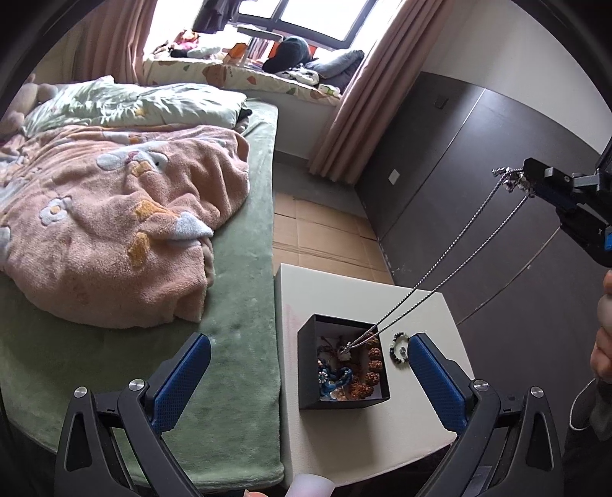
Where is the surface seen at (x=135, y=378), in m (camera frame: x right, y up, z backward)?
(-0.202, -0.132, -0.198)

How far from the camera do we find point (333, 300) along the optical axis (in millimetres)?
405

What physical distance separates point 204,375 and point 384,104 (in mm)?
1754

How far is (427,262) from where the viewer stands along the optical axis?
1.04 m

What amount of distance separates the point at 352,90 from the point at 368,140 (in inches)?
16.18

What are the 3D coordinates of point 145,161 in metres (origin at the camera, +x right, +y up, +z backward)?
(-0.288, 0.185, -0.315)

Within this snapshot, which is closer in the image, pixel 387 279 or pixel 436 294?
pixel 436 294

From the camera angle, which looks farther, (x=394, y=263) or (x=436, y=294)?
(x=394, y=263)

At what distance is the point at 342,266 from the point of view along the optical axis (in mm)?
1176

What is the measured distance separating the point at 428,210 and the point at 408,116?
779mm

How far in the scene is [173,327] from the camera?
10.30 inches

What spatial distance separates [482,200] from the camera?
0.76 m

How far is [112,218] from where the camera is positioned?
0.23m

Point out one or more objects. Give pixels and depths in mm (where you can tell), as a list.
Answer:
- dark beaded bracelet [398,348]
- counter [344,451]: 232 mm
- open black box [306,367]: 271 mm
- necklace [451,264]
- bed [237,306]: 323 mm
- pink blanket [115,214]: 228 mm

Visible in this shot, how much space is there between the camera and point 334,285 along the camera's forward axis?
16.90 inches

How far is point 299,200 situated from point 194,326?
1.26 m

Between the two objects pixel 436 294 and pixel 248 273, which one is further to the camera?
pixel 436 294

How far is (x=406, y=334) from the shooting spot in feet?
1.35
